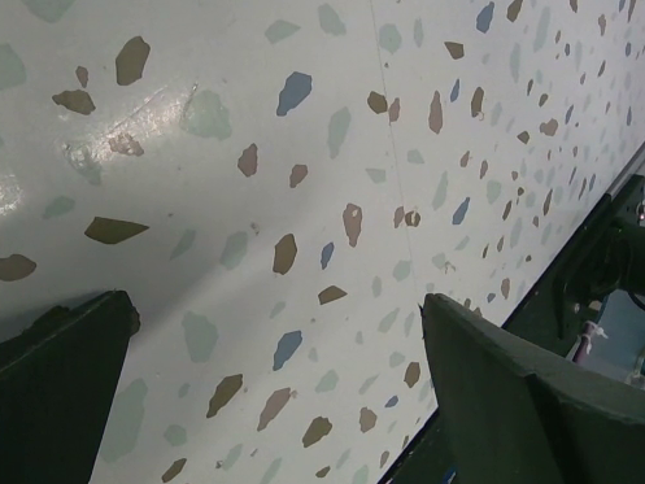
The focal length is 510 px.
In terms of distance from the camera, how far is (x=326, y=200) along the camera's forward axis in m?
0.20

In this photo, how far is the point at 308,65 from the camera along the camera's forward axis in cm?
17.8

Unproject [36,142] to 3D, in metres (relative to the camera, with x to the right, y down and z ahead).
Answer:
(-0.071, -0.025, 0.121)

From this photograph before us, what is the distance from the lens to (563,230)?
16.70 inches

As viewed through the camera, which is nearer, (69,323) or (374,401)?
(69,323)

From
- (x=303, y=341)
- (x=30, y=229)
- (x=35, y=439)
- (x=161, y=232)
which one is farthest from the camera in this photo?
(x=303, y=341)

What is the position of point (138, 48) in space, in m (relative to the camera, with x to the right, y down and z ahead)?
(-0.050, -0.053, 0.133)

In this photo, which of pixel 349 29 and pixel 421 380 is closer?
pixel 349 29

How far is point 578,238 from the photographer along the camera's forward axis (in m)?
0.45

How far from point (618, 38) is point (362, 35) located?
0.31 m

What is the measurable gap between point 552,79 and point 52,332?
333 millimetres

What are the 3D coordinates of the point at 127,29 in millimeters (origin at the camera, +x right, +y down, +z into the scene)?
(-52, -57, 129)

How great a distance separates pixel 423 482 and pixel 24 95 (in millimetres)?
324

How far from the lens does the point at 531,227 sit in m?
0.37

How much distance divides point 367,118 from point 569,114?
23.0 cm

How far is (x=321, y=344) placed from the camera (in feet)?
0.74

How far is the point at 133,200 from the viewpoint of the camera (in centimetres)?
14.4

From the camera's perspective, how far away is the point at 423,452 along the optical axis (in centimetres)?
32.9

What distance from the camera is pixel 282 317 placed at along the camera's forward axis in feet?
0.67

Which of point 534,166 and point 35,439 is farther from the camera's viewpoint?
point 534,166

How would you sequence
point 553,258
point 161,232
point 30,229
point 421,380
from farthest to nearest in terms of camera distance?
point 553,258
point 421,380
point 161,232
point 30,229

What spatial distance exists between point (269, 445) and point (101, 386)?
0.369ft

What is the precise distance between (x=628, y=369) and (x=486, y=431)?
77.9 centimetres
